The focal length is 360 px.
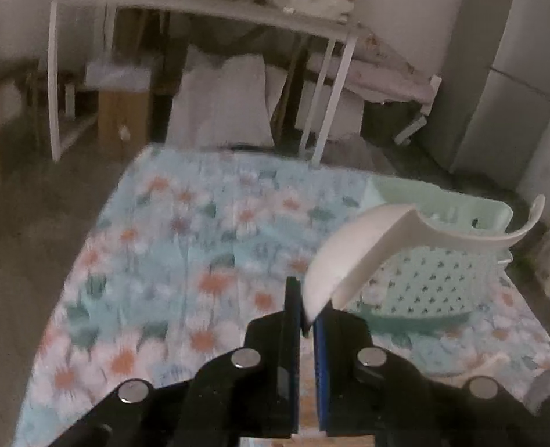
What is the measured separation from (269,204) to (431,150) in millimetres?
2073

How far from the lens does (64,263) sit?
92.3 centimetres

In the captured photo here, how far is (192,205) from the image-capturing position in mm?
446

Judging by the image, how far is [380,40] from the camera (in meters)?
2.04

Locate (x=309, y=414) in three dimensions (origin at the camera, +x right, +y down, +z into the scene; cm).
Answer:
(2.5, 15.3, 25.5)

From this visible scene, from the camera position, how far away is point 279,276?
37.1 cm

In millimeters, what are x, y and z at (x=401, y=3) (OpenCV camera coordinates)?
(806, -1438, 1905)

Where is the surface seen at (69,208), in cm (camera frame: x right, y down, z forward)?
(-73.0, -4.4, 111.5)

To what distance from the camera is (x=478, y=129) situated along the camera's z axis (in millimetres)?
1815

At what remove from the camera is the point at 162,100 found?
149.5 cm

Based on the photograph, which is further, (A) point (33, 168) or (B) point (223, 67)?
(B) point (223, 67)

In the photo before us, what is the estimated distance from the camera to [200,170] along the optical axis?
508mm

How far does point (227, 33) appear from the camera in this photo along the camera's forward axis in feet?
6.08

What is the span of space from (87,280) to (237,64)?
4.750ft

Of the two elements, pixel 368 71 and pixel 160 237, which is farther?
pixel 368 71

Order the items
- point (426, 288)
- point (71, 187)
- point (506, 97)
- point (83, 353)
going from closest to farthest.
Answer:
point (83, 353), point (426, 288), point (71, 187), point (506, 97)

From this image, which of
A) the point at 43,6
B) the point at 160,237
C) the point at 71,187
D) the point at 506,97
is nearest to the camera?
the point at 160,237

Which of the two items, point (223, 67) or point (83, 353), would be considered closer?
point (83, 353)

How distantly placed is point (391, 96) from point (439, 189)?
1.86 m

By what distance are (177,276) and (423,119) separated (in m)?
2.21

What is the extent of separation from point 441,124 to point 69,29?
2.43m

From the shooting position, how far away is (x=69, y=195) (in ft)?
3.81

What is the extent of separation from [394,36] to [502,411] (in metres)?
2.47
